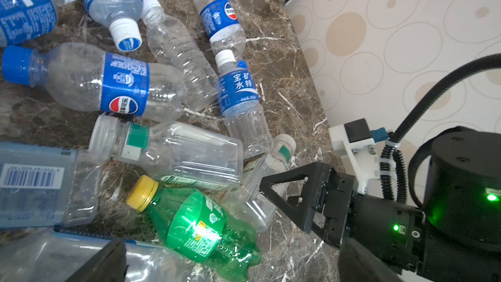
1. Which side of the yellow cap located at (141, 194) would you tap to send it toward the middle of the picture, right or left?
left
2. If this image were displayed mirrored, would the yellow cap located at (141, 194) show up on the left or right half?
right
